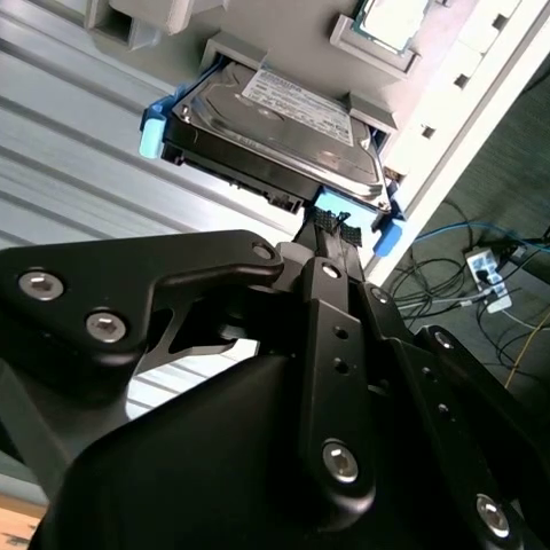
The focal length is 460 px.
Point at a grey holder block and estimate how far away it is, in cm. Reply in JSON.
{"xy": [398, 65], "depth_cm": 28.9}
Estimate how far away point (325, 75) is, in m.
0.30
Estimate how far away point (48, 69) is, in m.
0.32
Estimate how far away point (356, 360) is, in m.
0.09
